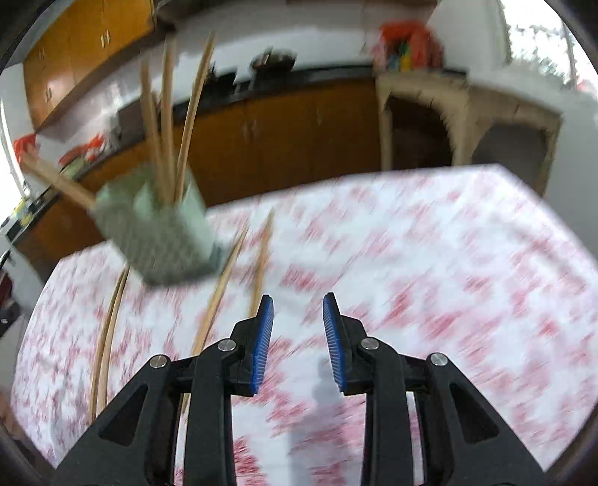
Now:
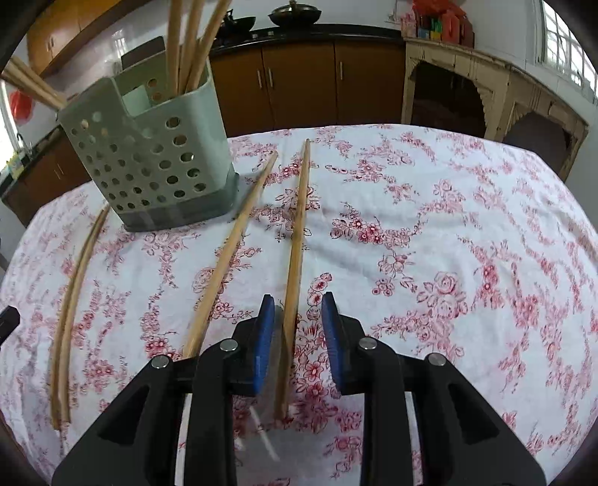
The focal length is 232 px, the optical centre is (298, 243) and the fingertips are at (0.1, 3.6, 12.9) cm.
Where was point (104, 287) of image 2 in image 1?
[133, 326]
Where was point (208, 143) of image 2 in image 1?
[195, 234]
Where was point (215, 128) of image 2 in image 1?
[199, 221]
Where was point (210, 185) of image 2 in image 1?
[200, 259]
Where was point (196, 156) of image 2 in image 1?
[189, 243]
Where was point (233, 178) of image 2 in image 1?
[216, 249]
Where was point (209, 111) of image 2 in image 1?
[194, 211]
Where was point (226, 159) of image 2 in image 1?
[210, 242]
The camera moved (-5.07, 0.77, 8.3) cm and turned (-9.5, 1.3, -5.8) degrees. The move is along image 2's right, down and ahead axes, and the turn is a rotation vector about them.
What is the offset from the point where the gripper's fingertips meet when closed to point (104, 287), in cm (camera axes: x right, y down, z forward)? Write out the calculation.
In image 1: (133, 326)
Lens distortion: too large to triangulate
Depth by eye ≈ 14.8 cm
Right of the camera ≈ -17.3 cm
Down from the camera ≈ 3.9 cm
From the fingertips = (right, down, depth) − fingertips = (-17.3, 3.9, 14.8) − (0.1, 3.6, 12.9) = (-17.4, 0.3, 1.9) cm
Between the fingers? no
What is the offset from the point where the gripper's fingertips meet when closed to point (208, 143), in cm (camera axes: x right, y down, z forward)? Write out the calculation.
In image 1: (195, 234)
Lens distortion: too large to triangulate
Depth by eye ≈ 14.5 cm
Right of the camera ≈ -6.4 cm
Down from the camera ≈ -7.1 cm
From the fingertips = (right, down, depth) − fingertips = (-6.4, -7.1, 14.5) − (0.1, 3.6, 12.9) = (-6.5, -10.7, 1.6) cm
Between the fingers? no
